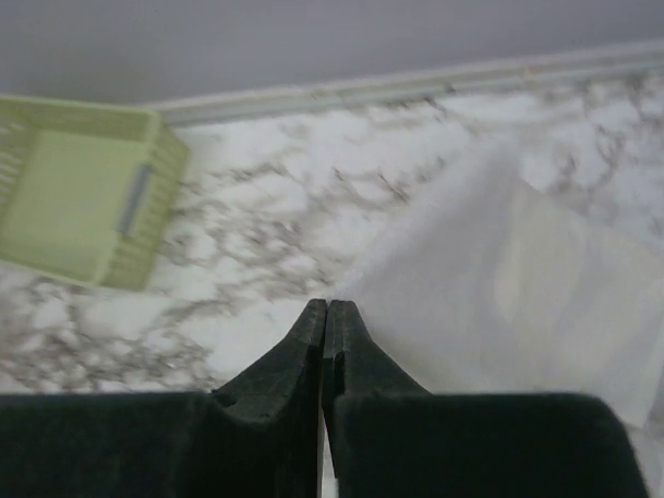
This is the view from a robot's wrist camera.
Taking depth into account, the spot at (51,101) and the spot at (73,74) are 4.5 centimetres apart.
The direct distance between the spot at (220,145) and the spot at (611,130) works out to 43.9 centimetres.
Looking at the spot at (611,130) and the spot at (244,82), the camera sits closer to the spot at (611,130).
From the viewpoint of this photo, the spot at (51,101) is 59.4 centimetres away.
